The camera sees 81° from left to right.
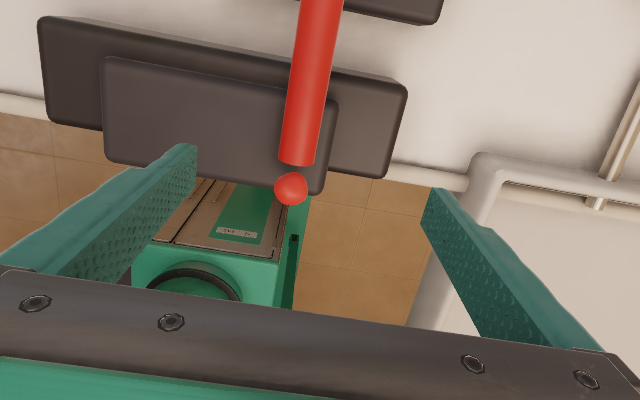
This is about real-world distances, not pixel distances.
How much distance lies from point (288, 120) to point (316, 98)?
27 mm

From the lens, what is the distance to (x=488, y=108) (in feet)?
1.281

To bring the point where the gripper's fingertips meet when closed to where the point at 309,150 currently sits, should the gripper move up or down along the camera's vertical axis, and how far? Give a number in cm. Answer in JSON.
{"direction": "up", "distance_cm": 3.1}

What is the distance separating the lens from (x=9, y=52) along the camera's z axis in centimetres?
36.7

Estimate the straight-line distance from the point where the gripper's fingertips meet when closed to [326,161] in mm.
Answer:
128

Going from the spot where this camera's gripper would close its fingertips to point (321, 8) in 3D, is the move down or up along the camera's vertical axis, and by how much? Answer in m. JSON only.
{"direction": "up", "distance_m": 0.120}

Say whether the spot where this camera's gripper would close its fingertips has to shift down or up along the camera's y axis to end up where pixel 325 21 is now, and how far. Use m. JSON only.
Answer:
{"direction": "up", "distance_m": 0.114}

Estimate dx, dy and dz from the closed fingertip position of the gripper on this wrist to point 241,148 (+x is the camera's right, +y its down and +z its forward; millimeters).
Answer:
(-65, -37, 117)

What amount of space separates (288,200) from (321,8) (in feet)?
0.454

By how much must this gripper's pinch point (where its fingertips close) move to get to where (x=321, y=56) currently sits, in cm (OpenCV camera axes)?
(0.5, -9.4, 5.5)

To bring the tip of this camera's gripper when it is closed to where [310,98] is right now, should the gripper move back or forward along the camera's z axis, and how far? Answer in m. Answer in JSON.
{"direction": "forward", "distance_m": 0.066}

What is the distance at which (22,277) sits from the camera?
0.072 meters

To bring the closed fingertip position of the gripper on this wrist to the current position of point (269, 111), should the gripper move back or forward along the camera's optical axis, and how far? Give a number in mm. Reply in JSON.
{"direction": "forward", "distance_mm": 104}

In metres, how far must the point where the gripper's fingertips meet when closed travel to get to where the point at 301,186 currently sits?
0.087

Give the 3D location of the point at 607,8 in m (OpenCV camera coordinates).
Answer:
(0.271, -0.181, 0.352)

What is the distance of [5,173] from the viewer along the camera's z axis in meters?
1.426

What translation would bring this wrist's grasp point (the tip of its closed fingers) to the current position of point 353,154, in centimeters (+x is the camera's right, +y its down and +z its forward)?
(3.5, -3.5, 14.0)

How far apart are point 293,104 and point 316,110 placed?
1.8 cm

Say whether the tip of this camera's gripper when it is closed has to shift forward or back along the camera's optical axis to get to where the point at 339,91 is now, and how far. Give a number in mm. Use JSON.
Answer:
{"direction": "forward", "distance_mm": 117}

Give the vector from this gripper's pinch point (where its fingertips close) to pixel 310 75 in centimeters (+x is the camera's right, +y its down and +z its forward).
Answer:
(-0.3, -8.2, 5.9)
